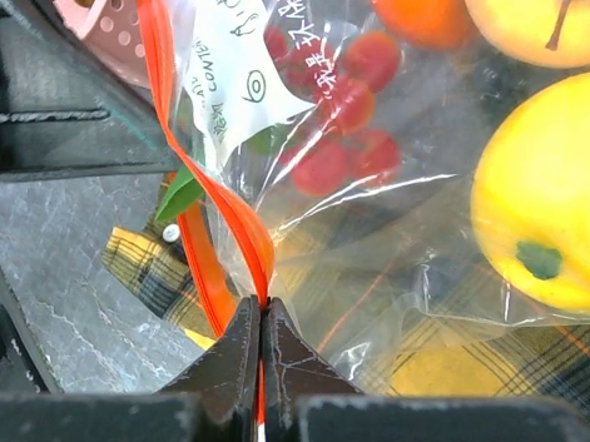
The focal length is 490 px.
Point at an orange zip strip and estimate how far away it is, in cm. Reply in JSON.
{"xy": [249, 233], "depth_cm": 12.6}
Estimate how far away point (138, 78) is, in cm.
34.7
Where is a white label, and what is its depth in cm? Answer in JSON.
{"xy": [236, 89], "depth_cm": 16.4}
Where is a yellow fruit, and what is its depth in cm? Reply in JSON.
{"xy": [570, 190], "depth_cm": 13.8}
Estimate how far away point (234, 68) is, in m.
0.164
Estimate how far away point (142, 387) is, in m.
0.317
